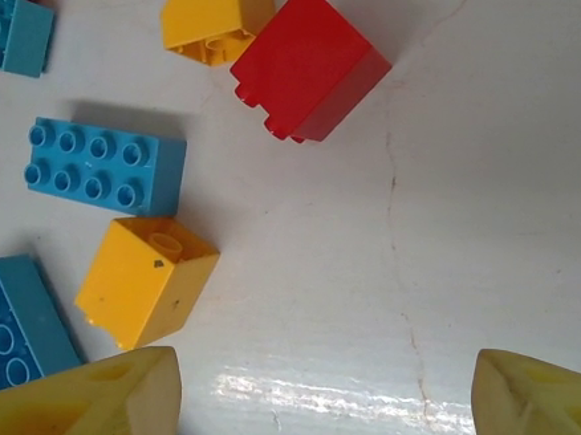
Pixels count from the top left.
The yellow block at [220, 3] stays where it is. Does the red cube at [309, 68] need to be moved left or right to reach it? left
Locate the yellow brick at [153, 267] first; is the red cube at [309, 68] on its left or right side in the image? right
Tell me whether the red cube at [309, 68] needs to go down or up in the image to reach the yellow brick at [153, 267]. down
Is the red cube at [309, 68] less wide than 20 millimeters? Reply YES or NO. NO
